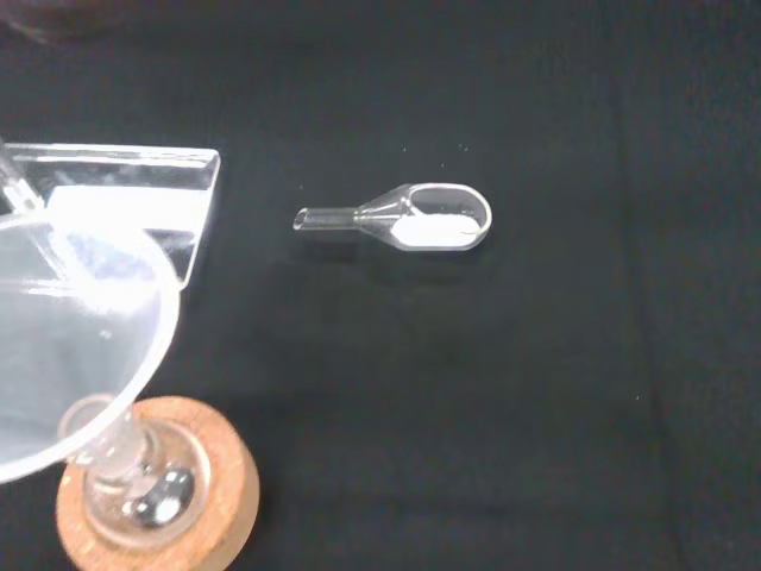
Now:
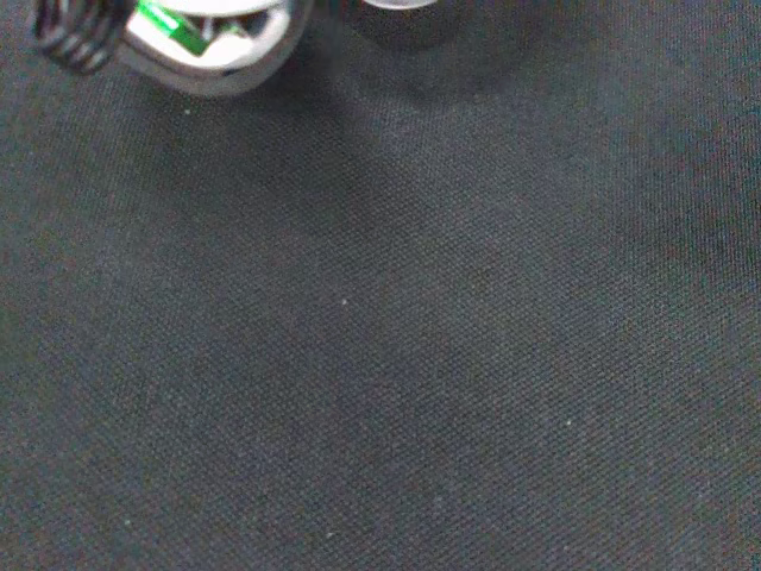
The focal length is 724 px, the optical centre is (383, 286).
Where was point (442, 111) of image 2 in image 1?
[479, 312]
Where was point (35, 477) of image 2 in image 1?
[371, 438]
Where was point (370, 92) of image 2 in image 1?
[453, 309]
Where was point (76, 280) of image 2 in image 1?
[371, 381]
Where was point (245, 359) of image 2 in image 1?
[425, 399]
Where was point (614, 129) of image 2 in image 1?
[539, 311]
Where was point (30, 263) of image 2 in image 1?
[357, 378]
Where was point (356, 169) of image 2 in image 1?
[452, 336]
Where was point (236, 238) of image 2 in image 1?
[417, 363]
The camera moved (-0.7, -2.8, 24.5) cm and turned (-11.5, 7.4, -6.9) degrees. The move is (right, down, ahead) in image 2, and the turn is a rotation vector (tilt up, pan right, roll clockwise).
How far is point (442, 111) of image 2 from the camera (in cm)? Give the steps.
In image 1: (479, 312)
Lens distortion: small
Without the rotation = (479, 312) rotated by (11.5, -7.4, 6.9) degrees = (390, 172)
Shift in y = 172 - 111 = 61 px
Pixels from centre = 172 - 286 = -114 px
Depth = (focal length * move down - pixels from centre * move ahead) / shift = (724 * (-2.8) - (-114) * 24.5) / 61 = (-2027.2 - (-2793)) / 61 = 765.8 / 61 = 12.6 cm
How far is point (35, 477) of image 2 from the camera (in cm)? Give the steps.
In image 1: (371, 438)
Lens distortion: small
Without the rotation = (371, 438) rotated by (11.5, -7.4, 6.9) degrees = (269, 283)
Shift in x = 269 - 35 = 234 px
Pixels from centre = 269 - 383 = -114 px
Depth = (focal length * move right - pixels from centre * move ahead) / shift = (724 * (-0.7) - (-114) * 24.5) / 234 = (-506.8 - (-2793)) / 234 = 2286.2 / 234 = 9.8 cm
